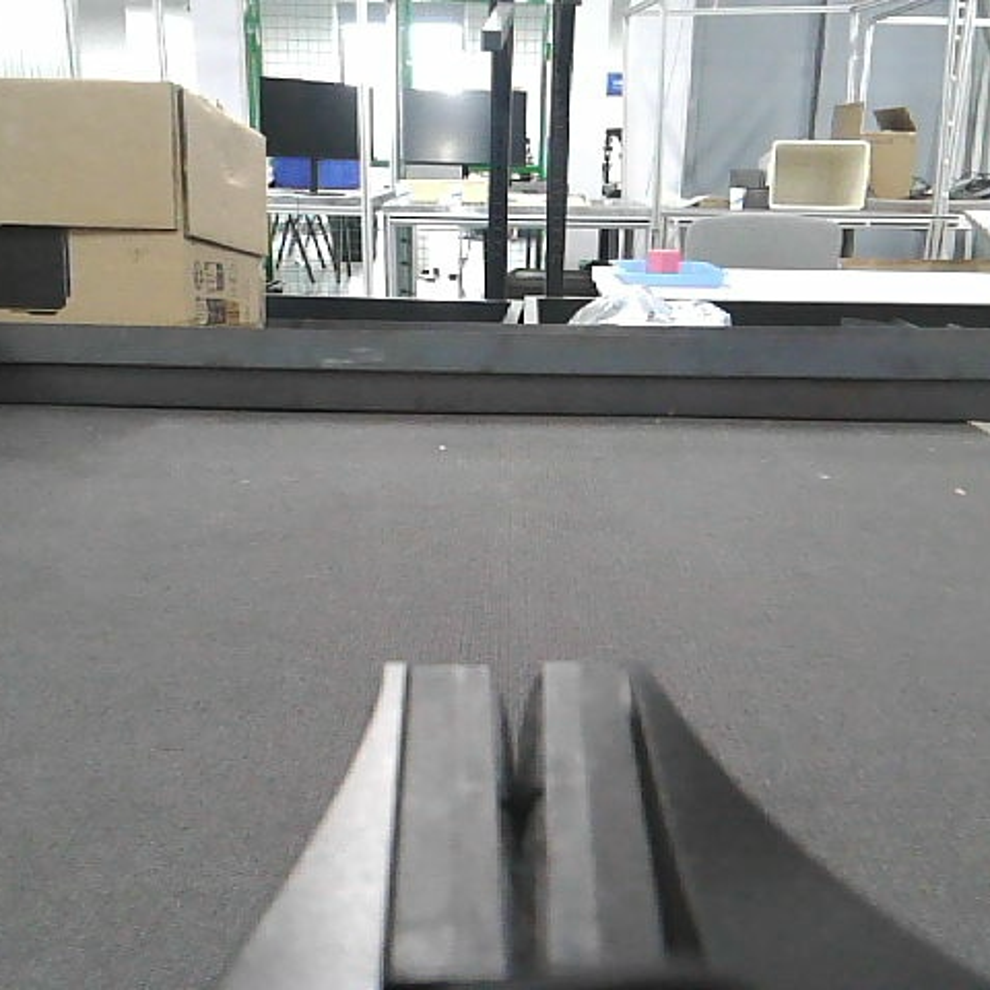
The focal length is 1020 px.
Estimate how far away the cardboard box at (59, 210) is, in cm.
89.6
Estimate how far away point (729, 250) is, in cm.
249.9
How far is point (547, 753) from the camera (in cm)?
9.6
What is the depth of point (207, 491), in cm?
72.8
